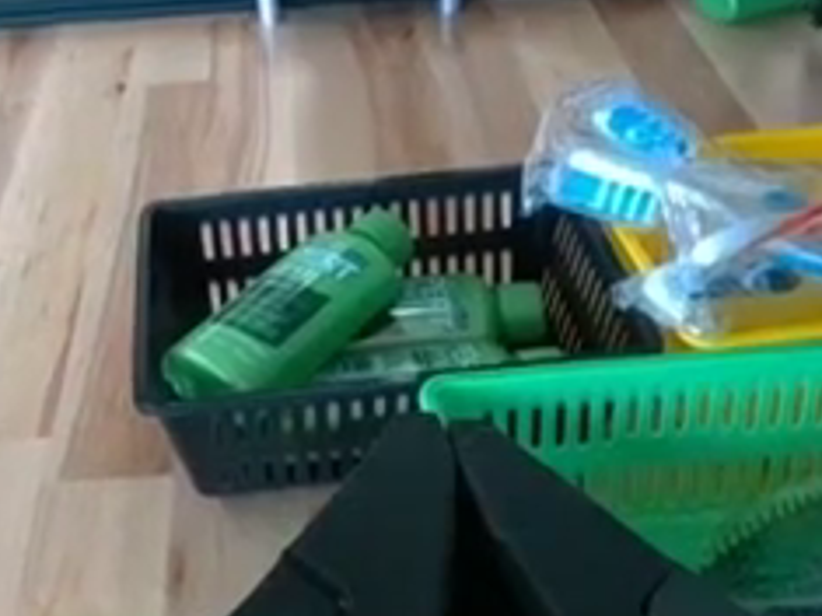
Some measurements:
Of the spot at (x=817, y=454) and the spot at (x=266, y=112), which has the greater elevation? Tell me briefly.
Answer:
It's the spot at (x=817, y=454).
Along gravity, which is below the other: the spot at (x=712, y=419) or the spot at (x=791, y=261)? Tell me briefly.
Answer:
It's the spot at (x=712, y=419).
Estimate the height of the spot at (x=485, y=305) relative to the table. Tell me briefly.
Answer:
It's 1 in up.
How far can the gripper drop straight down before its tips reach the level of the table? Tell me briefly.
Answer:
I'd estimate 7 in.
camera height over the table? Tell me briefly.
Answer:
It's 11 in up.
